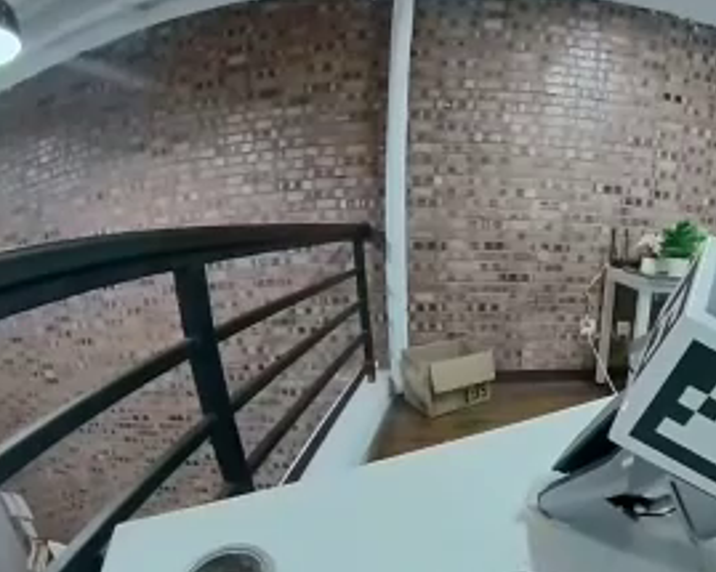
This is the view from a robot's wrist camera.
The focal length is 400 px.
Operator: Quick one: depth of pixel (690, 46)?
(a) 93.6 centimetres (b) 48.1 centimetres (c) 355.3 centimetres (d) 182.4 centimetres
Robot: (d)
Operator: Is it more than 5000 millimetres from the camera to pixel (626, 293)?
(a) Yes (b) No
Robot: (b)
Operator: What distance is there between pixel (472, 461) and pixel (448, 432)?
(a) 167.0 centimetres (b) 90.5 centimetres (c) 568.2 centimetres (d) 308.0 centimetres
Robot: (a)
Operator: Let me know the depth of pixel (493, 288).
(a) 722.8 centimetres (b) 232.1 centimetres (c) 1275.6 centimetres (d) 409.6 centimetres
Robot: (b)
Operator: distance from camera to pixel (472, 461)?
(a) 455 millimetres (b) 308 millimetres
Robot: (b)
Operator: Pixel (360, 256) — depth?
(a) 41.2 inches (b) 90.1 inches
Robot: (b)
